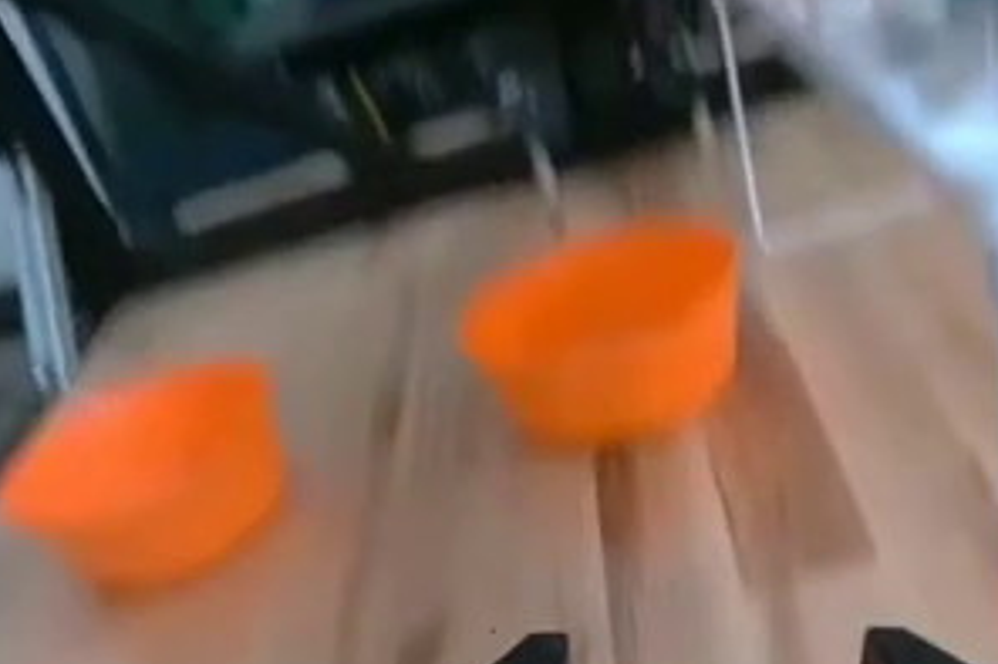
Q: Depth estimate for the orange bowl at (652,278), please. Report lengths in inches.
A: Approx. 19.3 inches.
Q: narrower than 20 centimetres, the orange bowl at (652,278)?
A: Yes.
